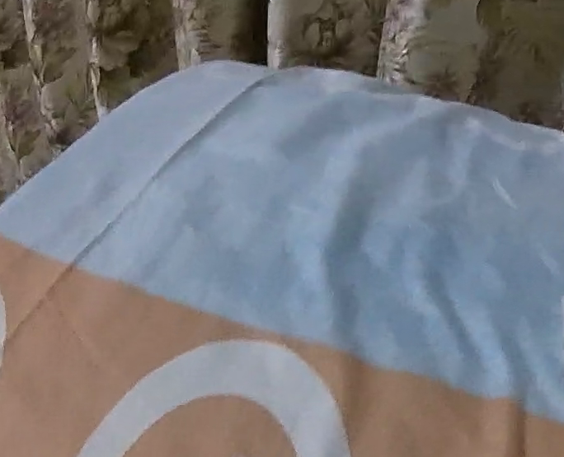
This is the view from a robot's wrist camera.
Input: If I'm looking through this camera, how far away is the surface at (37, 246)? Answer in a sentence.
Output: The surface at (37, 246) is at a depth of 244 mm.
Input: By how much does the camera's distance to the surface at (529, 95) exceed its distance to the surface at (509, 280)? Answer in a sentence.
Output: Seen from the camera, the surface at (529, 95) lies further off than the surface at (509, 280) by about 348 mm.
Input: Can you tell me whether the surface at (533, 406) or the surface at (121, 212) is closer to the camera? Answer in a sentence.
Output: Looking at the surface at (533, 406) and the surface at (121, 212), the camera sits closer to the surface at (533, 406).
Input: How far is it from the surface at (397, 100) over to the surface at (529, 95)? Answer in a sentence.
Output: Measured point to point, the surface at (397, 100) and the surface at (529, 95) are 325 mm apart.
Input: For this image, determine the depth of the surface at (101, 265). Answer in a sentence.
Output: From where the picture was taken, the surface at (101, 265) is about 231 mm away.
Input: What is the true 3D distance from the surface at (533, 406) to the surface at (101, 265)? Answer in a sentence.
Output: The surface at (101, 265) lies at a distance from the surface at (533, 406) of about 197 mm.
